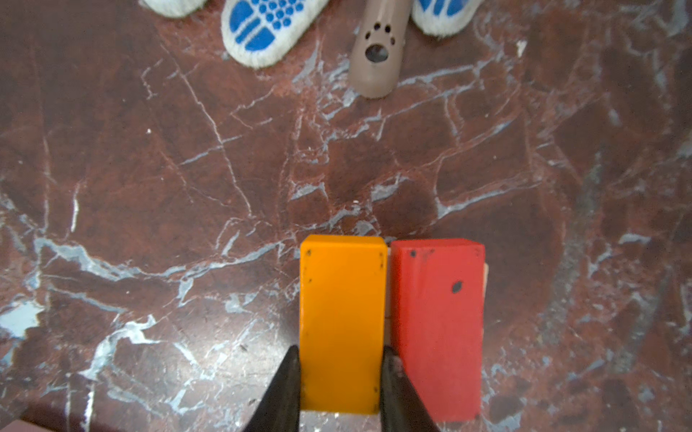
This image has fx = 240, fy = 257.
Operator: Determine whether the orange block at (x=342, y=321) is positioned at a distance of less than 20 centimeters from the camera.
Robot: Yes
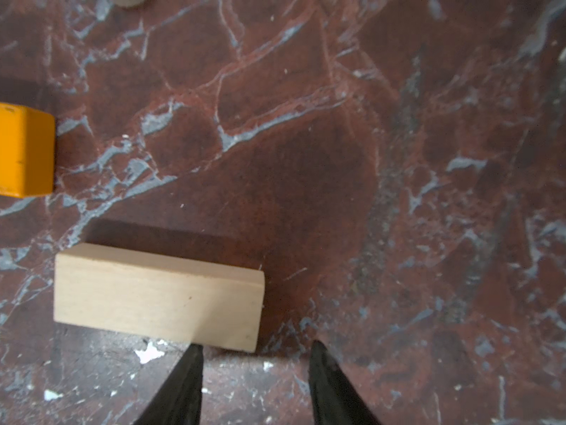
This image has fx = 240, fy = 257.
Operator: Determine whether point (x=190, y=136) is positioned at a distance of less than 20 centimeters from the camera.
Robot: Yes
